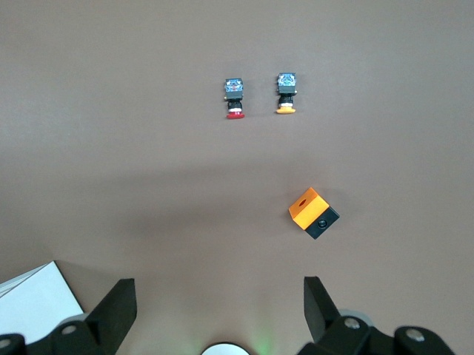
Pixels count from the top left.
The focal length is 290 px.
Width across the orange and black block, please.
3.5 inches

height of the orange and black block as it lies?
2.9 inches

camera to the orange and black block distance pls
22.7 inches

